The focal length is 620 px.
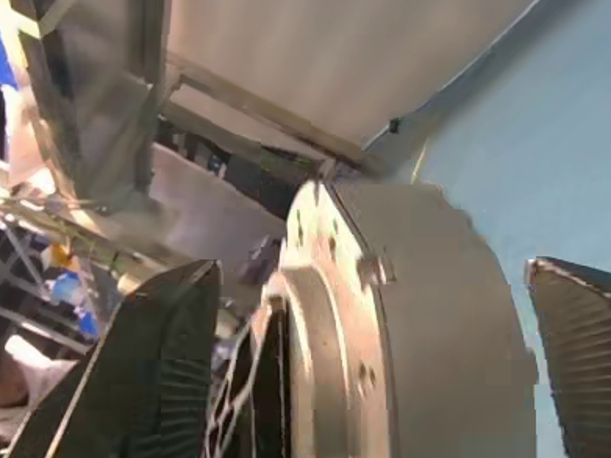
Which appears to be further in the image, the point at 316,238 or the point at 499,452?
the point at 316,238

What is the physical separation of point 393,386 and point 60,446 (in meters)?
0.041

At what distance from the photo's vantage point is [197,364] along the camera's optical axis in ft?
0.285

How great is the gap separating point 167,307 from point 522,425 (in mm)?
49

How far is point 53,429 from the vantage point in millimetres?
64

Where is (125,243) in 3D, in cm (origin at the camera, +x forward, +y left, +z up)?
(104.4, 30.3, -2.3)

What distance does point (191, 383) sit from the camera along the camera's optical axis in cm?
8.3

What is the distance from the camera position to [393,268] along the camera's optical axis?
0.305 feet

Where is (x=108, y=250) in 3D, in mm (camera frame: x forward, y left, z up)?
(1067, 340, -37)

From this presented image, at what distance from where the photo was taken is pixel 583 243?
40.1 cm

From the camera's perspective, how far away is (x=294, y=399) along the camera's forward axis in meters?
0.101

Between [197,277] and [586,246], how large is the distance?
36.0 cm

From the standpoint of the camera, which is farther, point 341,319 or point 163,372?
point 341,319

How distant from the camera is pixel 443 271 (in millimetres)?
94

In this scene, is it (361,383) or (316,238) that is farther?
(316,238)

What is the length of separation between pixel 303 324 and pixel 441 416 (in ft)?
0.093

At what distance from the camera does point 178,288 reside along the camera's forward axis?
86 millimetres

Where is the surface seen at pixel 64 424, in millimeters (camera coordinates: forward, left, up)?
(64, 25, -20)

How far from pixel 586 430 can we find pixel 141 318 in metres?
0.061

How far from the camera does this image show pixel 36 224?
99.5 centimetres
